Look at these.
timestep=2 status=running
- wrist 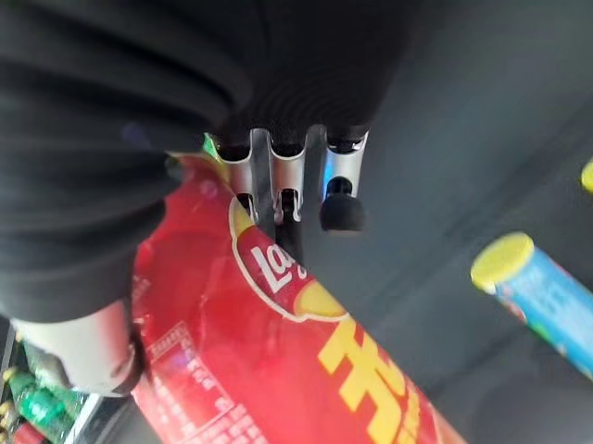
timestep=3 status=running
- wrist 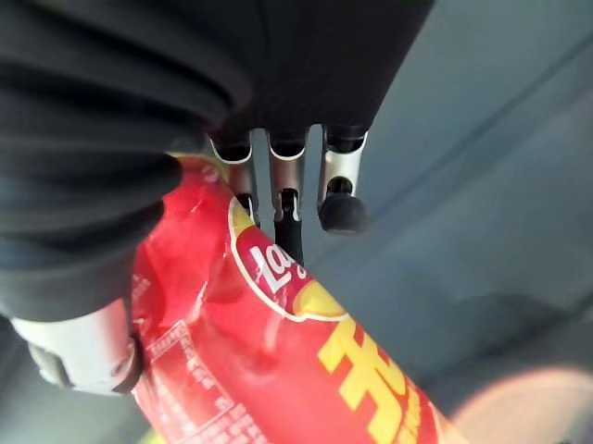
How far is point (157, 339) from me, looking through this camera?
0.087m

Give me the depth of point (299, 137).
0.119m

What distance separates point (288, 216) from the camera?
0.145m

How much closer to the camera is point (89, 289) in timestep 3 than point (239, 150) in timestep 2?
0.064m

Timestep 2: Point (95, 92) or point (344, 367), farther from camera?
point (344, 367)

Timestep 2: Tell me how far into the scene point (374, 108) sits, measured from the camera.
0.087m

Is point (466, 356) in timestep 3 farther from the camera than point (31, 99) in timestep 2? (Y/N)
Y

